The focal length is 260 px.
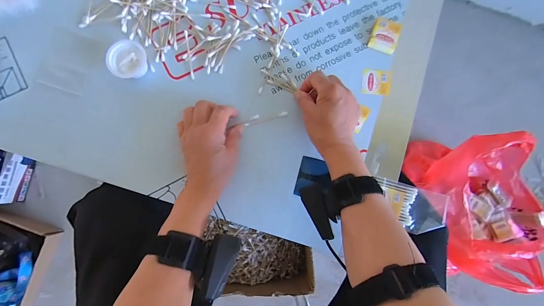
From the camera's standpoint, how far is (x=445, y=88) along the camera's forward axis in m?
1.033

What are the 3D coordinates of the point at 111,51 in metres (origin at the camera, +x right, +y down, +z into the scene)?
(-0.227, -0.144, 0.363)

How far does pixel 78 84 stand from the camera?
37.7 cm

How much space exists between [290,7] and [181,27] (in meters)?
0.173

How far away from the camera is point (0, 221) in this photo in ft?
2.342

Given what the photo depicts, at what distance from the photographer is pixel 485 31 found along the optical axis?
946 millimetres

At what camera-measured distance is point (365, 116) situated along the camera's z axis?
0.393 m

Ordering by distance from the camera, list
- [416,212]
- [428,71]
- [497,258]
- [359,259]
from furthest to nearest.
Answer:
[428,71], [497,258], [416,212], [359,259]

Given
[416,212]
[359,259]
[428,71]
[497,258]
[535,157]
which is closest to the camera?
[359,259]

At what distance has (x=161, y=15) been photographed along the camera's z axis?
391 millimetres

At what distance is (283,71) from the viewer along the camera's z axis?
15.70 inches

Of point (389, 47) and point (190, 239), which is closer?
point (190, 239)

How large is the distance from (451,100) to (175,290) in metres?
1.162

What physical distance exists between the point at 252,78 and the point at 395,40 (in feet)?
0.757

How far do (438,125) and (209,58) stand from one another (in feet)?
3.393

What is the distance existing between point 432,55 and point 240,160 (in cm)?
104.0

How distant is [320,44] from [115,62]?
0.307 m

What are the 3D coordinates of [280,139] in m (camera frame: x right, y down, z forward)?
(0.013, -0.020, 0.388)

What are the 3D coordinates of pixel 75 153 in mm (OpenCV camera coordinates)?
(-291, 0, 379)

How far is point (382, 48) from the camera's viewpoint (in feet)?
1.317

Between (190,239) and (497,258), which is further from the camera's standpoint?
(497,258)

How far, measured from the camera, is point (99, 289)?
12.20 inches

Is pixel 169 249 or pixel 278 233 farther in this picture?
pixel 278 233
